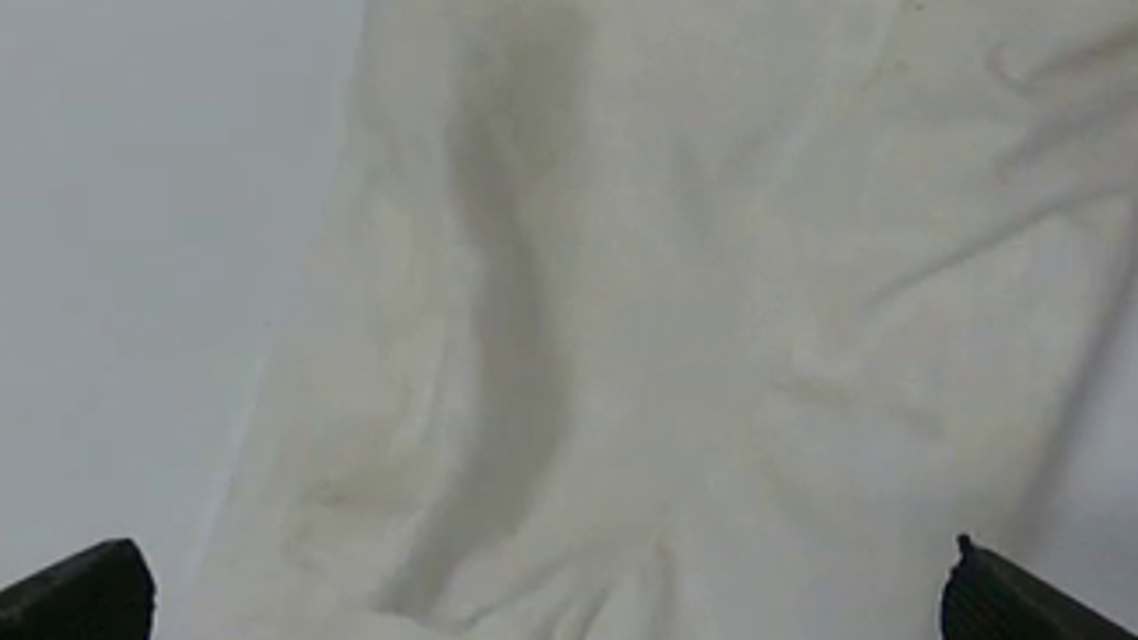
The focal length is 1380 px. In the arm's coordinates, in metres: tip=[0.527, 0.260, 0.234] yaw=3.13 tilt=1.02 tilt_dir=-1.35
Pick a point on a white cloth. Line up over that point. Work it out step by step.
White cloth: at (786, 43)
Spot straight below the gripper: (860, 565)
Gap right in the picture ≈ -0.018 m
Gap up in the picture ≈ 0.135 m
Picture right, in the arm's axes = (cos(yaw), sin(yaw)) = (cos(3.13), sin(3.13)) = (-1.000, 0.012)
Picture up, in the arm's axes = (-sin(yaw), cos(yaw)) = (-0.012, -1.000)
Move = gap right · picture right + gap up · picture up = -0.018 · (-1.000, 0.012) + 0.135 · (-0.012, -1.000) = (0.016, -0.135) m
Goal = tip + move = (0.527, 0.260) + (0.016, -0.135) = (0.543, 0.125) m
Distance to move = √(0.016² + (-0.135)²) = 0.136 m
Lined up before moving (within 0.02 m)? 0.136 ≥ 0.02, so no
